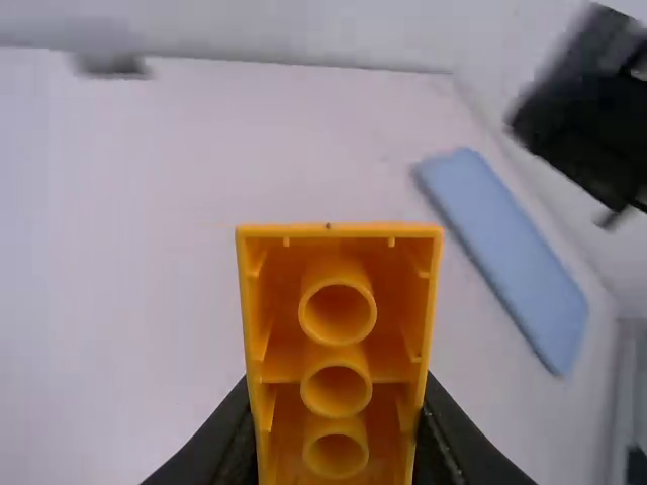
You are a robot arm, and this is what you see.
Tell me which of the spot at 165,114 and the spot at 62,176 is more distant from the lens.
the spot at 165,114
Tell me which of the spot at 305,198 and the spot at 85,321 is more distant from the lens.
the spot at 305,198
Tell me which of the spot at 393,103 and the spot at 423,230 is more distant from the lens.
the spot at 393,103
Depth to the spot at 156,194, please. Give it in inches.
12.8 in
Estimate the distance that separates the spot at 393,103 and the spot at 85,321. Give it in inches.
23.5 in
